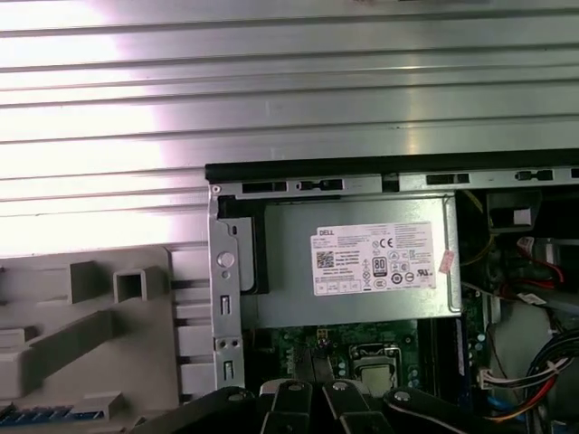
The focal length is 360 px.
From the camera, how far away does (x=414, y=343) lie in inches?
14.35

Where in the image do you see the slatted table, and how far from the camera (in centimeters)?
(272, 90), 38.5 centimeters

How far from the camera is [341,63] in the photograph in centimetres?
38.8

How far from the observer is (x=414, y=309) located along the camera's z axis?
225 mm

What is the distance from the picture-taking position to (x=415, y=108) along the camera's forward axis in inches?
15.30

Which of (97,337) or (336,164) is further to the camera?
(97,337)

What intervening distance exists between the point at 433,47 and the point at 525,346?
34.1 cm

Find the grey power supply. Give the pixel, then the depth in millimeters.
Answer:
(362,272), 225 millimeters

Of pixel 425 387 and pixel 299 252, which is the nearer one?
pixel 299 252

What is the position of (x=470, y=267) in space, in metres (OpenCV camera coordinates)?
(0.188, 0.047, 0.367)

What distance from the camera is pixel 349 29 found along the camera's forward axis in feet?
1.276

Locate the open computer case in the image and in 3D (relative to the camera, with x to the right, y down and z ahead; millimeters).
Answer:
[298,173], at (6, -29, 214)

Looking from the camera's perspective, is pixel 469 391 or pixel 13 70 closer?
pixel 469 391

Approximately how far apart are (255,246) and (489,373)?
28.4cm

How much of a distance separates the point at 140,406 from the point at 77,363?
79mm

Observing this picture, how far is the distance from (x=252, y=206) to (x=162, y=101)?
0.236m

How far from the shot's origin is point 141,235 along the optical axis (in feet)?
1.238

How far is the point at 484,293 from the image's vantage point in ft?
1.182

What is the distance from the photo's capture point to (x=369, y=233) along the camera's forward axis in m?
0.225

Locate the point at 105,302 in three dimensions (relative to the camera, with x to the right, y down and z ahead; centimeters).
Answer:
(-18.9, 8.3, 36.8)

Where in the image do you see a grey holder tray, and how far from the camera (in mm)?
(82, 335), 317 mm

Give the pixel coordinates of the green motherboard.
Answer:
[280,342]
